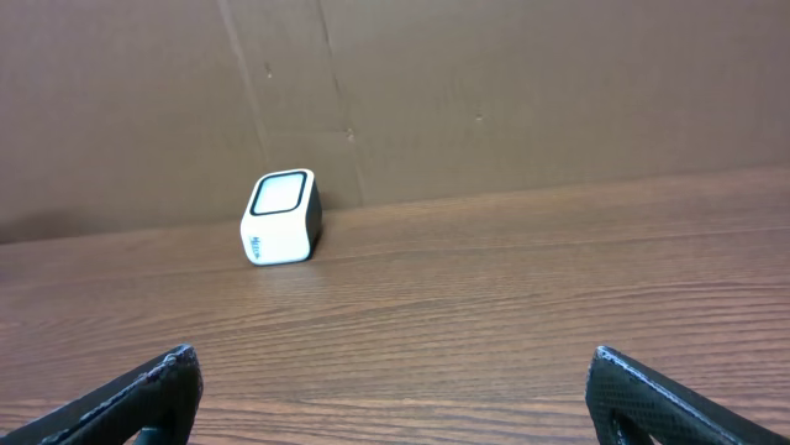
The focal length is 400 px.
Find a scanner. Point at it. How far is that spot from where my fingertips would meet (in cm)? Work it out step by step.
Where the fingertips would meet: pixel (390, 367), depth ≈ 9.5 cm
Scanner: pixel (282, 219), depth ≈ 51.7 cm
Forward = object depth − fingertip depth = 51.7 − 9.5 = 42.2 cm
Right of the fingertips ≈ -14.1 cm
Down from the fingertips ≈ -3.6 cm
Distance = √(forward² + right² + down²) = √(42.2² + (-14.1)² + (-3.6)²) = 44.6 cm
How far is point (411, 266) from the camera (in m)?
0.48
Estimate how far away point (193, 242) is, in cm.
65.4
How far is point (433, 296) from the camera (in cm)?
41.8
